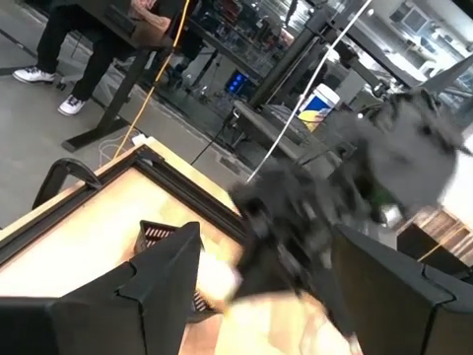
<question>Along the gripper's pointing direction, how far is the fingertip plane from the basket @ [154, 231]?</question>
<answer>Moving straight along its axis, the tool tip reaches the level of the basket @ [154, 231] after 36.3 cm.</answer>
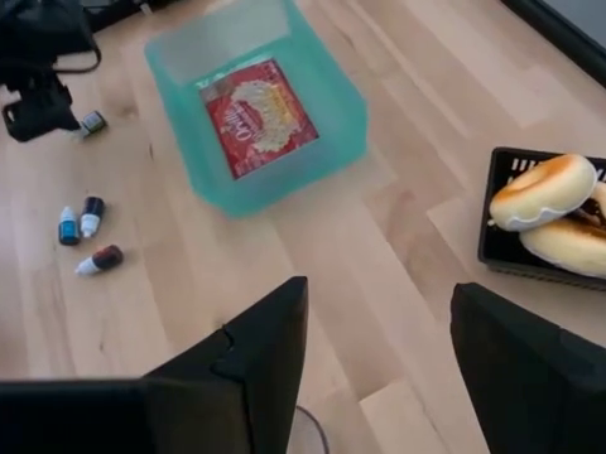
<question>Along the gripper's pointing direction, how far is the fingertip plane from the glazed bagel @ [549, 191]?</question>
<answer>Moving straight along its axis, the tool tip reaches the level of the glazed bagel @ [549, 191] after 19.5 cm.</answer>
